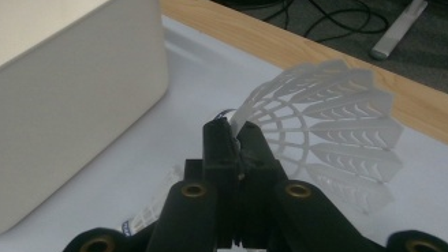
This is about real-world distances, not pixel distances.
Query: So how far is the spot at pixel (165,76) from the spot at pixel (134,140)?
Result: The distance of the spot at pixel (165,76) from the spot at pixel (134,140) is about 7.7 cm.
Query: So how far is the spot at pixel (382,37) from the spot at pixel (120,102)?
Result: The distance of the spot at pixel (382,37) from the spot at pixel (120,102) is about 139.3 cm.
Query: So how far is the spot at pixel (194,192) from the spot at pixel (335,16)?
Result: The distance of the spot at pixel (194,192) from the spot at pixel (335,16) is about 164.7 cm.
